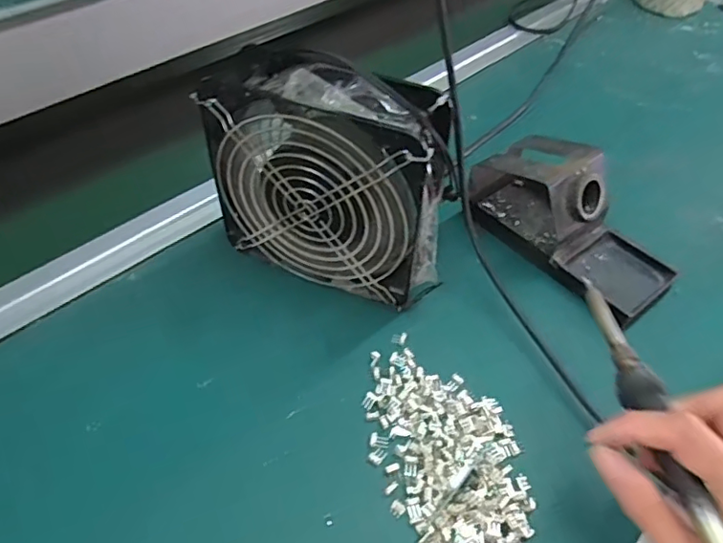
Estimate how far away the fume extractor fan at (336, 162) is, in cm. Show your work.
Edge pixels: (324, 52), (324, 286)
Real span ≈ 15.8 cm
Span in pixels = 286 - 52 = 234 px
Focal length ≈ 560 px
Depth = focal length · real span / span in pixels = 560 · 15.8 / 234 = 37.8 cm
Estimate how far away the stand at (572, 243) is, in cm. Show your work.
Edge pixels: (481, 161), (665, 294)
Real span ≈ 17.4 cm
Span in pixels = √((665 - 481)² + (294 - 161)²) = 227 px
Depth = focal length · real span / span in pixels = 560 · 17.4 / 227 = 42.9 cm
